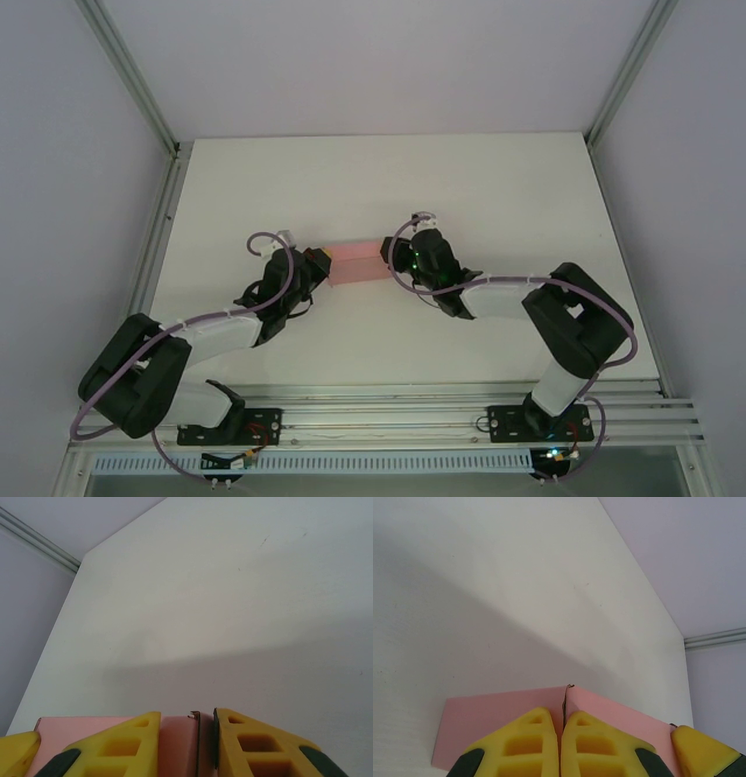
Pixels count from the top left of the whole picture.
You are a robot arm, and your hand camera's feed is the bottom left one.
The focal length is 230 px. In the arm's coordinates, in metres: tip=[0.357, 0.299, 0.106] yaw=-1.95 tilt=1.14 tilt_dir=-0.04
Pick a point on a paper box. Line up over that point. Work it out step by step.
Paper box: pixel (178, 742)
Spot straight below the gripper: (190, 723)
Gap right in the picture ~ 0.000 m
Gap up in the picture ~ -0.009 m
Picture right, in the arm's axes = (cos(yaw), sin(yaw)) = (cos(-1.95), sin(-1.95)) = (-0.370, -0.929)
Picture up, in the arm's axes = (-sin(yaw), cos(yaw)) = (0.929, -0.370)
Move = gap right * picture right + gap up * picture up = 0.000 * (-0.370, -0.929) + (-0.009) * (0.929, -0.370) = (-0.008, 0.003) m
Goal = tip + move = (0.357, 0.299) + (-0.008, 0.003) = (0.349, 0.302) m
Length of the move = sqrt((-0.008)**2 + 0.003**2) = 0.009 m
Already lined up (within 0.02 m)? 0.009 < 0.02, so yes
